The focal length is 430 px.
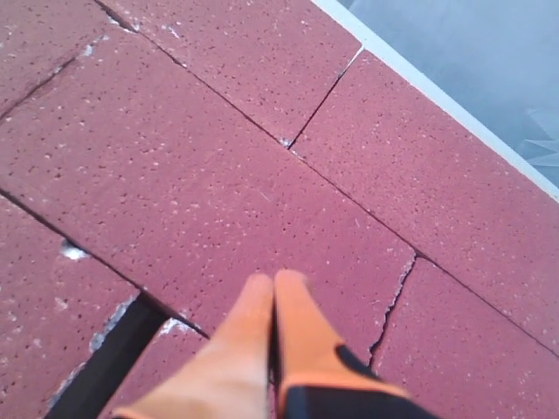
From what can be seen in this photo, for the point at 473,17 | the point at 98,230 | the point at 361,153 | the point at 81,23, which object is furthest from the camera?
the point at 473,17

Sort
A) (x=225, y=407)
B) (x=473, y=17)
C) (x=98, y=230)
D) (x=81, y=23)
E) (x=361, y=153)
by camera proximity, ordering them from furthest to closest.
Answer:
(x=473, y=17)
(x=361, y=153)
(x=81, y=23)
(x=98, y=230)
(x=225, y=407)

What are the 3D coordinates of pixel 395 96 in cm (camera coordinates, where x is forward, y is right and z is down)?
(32.4, 8.8, -7.1)

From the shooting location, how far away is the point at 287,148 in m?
0.276

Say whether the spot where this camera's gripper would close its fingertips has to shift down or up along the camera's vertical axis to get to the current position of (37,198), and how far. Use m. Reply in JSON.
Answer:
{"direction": "up", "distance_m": 0.028}

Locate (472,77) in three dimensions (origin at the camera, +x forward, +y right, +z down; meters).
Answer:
(0.438, 0.197, -0.115)

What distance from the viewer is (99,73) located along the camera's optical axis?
0.247 metres

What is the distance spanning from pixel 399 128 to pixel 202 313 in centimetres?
19.2

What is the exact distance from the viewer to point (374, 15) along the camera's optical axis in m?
0.448

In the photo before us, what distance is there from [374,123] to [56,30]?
20.8cm

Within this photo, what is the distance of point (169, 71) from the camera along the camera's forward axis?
0.263 meters

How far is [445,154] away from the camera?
0.323 meters

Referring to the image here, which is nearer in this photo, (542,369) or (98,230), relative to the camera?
(98,230)

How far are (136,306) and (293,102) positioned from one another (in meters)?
0.160

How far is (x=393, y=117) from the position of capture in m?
0.317

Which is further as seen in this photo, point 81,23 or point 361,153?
point 361,153

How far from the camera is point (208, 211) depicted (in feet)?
0.797

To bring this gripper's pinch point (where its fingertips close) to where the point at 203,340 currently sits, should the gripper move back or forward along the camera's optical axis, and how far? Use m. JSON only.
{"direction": "forward", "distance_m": 0.100}

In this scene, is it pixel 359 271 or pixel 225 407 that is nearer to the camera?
pixel 225 407

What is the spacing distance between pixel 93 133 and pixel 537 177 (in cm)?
39.8

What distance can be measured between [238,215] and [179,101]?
0.255 ft

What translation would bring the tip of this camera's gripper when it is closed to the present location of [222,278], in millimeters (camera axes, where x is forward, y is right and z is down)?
(113, -30, 16)

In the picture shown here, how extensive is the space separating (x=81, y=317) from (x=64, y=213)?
5.2 cm

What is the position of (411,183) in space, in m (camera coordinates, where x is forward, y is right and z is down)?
(0.302, 0.093, -0.005)

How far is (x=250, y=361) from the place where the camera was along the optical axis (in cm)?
7.4

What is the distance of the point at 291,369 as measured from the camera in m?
0.072

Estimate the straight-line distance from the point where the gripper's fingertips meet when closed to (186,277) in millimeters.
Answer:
118
